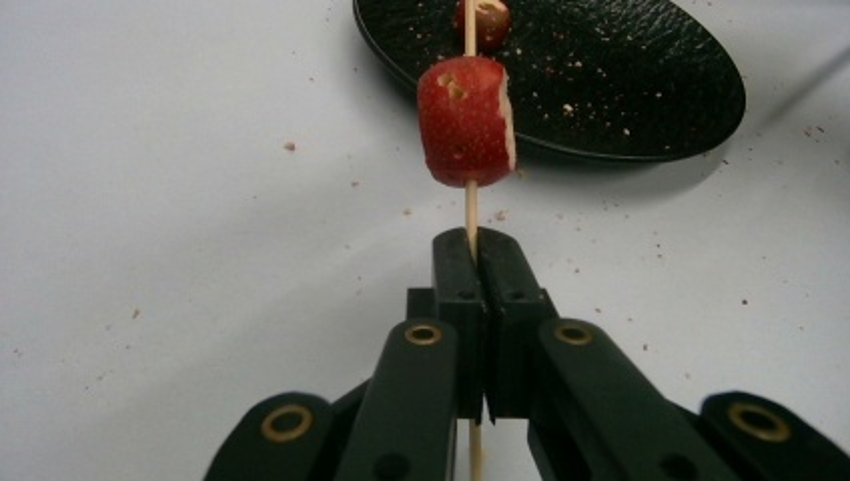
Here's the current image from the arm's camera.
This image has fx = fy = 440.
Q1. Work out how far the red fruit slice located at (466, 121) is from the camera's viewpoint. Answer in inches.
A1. 3.4 inches.

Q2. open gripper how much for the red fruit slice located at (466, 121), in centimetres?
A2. 1.8 centimetres.

